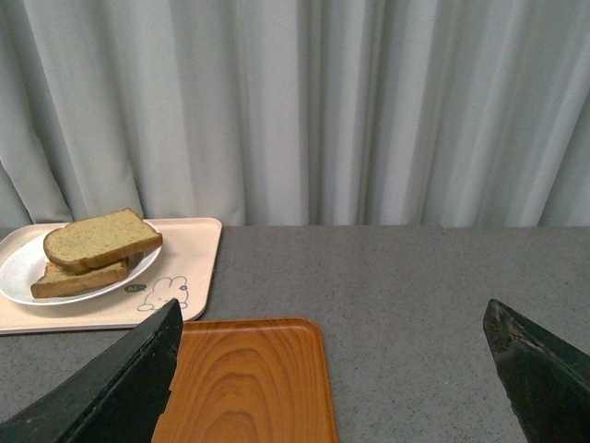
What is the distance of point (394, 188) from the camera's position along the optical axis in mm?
691

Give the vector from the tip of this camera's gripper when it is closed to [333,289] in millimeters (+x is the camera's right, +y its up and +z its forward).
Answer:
(48, -71, 444)

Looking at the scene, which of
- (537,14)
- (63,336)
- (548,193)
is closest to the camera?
(63,336)

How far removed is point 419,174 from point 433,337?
1.076 feet

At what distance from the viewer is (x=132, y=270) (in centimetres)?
54.3

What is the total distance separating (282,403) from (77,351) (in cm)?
26.6

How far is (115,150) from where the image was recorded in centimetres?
62.4

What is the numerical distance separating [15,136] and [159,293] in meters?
0.352

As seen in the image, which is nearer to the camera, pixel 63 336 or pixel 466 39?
pixel 63 336

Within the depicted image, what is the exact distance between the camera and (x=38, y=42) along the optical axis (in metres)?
0.517

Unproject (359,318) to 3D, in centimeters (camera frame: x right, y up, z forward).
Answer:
(8.5, -12.4, 49.1)

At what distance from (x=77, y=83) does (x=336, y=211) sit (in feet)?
1.573

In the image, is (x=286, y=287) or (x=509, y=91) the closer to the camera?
(x=286, y=287)

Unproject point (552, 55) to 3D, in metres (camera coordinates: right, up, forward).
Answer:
(0.410, 0.272, 0.581)

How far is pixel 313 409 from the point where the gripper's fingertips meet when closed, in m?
0.319

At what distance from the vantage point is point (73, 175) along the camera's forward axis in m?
0.651

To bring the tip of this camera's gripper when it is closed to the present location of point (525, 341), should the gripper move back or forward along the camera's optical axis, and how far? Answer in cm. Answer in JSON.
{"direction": "back", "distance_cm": 1.8}

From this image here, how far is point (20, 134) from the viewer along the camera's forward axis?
1.925 ft

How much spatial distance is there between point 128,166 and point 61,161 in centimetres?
11.5

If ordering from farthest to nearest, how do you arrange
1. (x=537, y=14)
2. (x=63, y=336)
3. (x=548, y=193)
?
(x=548, y=193) → (x=537, y=14) → (x=63, y=336)

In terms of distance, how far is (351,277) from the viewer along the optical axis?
0.569m

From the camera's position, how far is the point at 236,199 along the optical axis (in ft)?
2.255

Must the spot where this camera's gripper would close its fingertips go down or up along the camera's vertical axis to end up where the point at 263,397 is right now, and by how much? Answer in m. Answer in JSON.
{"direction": "down", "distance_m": 0.159}

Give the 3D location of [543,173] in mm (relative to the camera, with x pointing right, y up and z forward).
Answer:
(450, 94, 660)

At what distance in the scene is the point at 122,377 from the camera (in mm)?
71
